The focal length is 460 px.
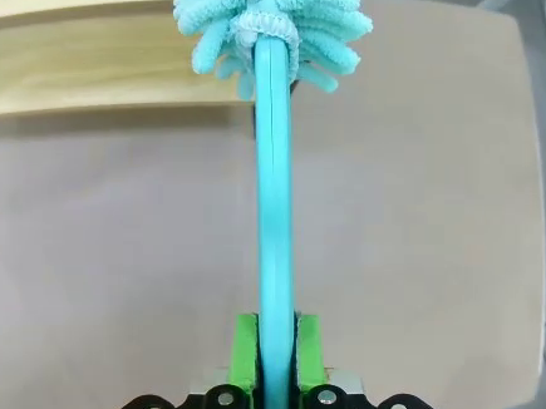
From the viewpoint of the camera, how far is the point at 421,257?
0.569m

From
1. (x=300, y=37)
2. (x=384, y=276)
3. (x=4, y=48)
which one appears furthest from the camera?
(x=384, y=276)

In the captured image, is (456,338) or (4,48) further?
(456,338)

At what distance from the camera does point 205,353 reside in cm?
52.2

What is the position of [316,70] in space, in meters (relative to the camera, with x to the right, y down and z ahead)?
(0.015, -0.047, 0.155)

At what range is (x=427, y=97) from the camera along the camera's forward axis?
1.913ft

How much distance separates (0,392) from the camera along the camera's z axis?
479 mm

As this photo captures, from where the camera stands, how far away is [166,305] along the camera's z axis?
0.519m

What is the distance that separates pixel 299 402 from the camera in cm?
11.2

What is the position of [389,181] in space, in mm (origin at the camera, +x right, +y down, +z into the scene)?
(149, -30, 568)

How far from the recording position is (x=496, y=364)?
0.578 metres

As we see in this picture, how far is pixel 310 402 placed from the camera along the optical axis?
0.103 m

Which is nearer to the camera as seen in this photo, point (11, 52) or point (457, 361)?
point (11, 52)

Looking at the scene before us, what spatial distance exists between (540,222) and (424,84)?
0.888 feet

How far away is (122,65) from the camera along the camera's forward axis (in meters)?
0.368

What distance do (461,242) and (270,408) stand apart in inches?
20.54

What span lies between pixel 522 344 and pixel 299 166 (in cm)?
42.6

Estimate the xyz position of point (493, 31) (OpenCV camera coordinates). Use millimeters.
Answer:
(338, -265, 608)

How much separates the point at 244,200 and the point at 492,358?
41.8 cm

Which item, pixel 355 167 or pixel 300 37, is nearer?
pixel 300 37

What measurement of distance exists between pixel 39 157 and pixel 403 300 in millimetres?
491

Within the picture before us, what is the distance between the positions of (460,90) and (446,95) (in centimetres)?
2.6

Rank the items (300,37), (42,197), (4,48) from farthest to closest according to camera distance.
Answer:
(42,197)
(4,48)
(300,37)
